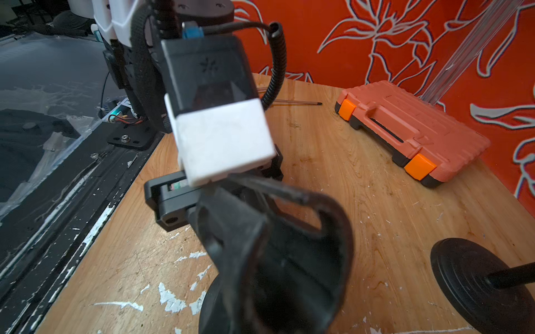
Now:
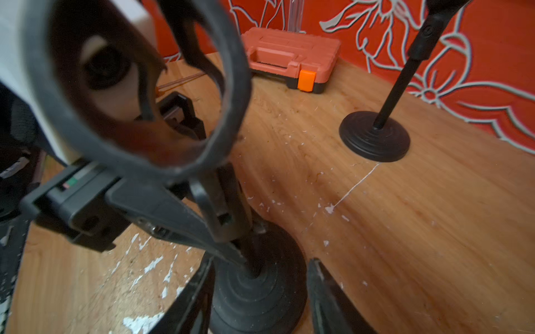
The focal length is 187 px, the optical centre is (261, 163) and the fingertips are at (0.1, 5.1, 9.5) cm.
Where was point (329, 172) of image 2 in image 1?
[395, 291]
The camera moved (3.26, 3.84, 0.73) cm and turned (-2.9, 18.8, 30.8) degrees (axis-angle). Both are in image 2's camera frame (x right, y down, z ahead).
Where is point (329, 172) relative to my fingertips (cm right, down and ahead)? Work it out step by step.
Match in image 1: (395, 291)
Lens distortion: small, but non-square pixels can throw off triangulation
Depth by eye ~ 29.0 cm
Right of the camera = (x - centre x) * depth / focal length = (329 - 261) * 29.0 / 187 = 10.5 cm
Down from the camera = (y - centre y) * depth / focal length = (172 - 163) * 29.0 / 187 = 1.4 cm
From the fingertips = (right, down, depth) - fingertips = (10.5, 1.4, 29.0) - (0.1, 5.1, 9.5) = (10.4, -3.7, 19.5) cm
Would the fingertips close on that exact spot? no
